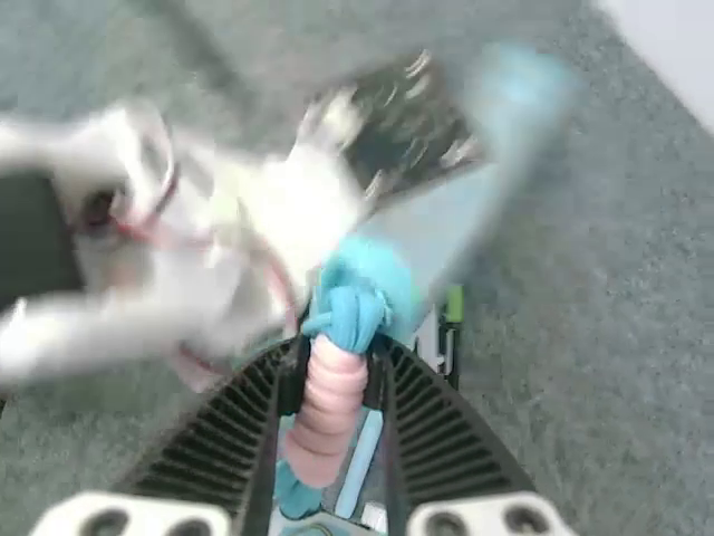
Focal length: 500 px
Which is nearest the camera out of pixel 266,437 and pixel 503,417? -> pixel 266,437
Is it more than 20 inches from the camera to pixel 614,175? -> no
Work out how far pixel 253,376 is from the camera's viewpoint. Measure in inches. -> 4.4 inches
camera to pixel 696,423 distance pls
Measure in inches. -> 14.1 inches
